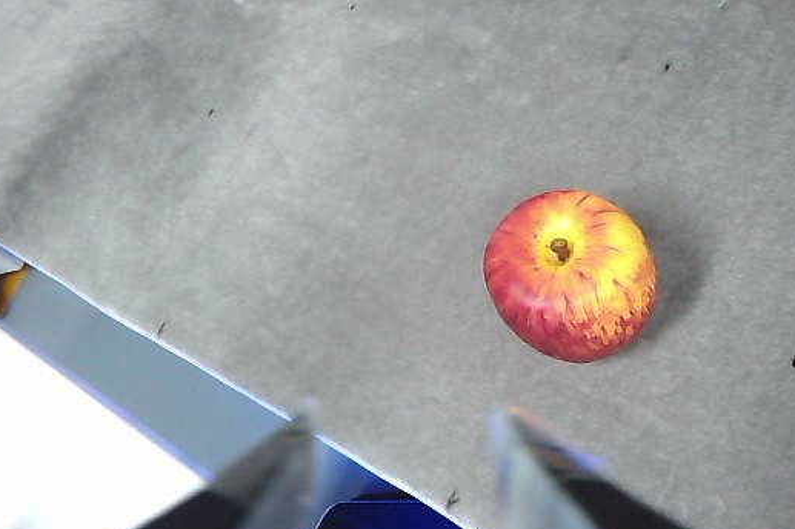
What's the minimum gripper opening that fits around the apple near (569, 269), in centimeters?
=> 7.4 cm, roughly.
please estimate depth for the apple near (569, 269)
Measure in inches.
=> Its depth is about 11.0 in.
